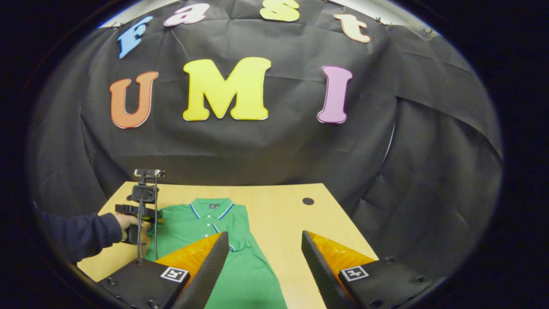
Along the camera's viewing axis, point (361, 138) is 756 millimeters out.
The distance of the shirt at (237, 281) from point (183, 256) is about 349 millimeters.
Of the pair the shirt at (237, 281) and point (183, 256), the one farther out is the shirt at (237, 281).
Between point (274, 284) and point (367, 113), the one that comes first in depth is point (274, 284).
The Euclidean distance from point (274, 284) to point (235, 64) measures 865 millimeters.
Comparing point (333, 260) and point (235, 64), the more distant object is point (235, 64).
The distance from the camera to point (190, 248) is 95 millimeters.
A string stretched from point (333, 260) to point (361, 138) would measure 815 millimeters.
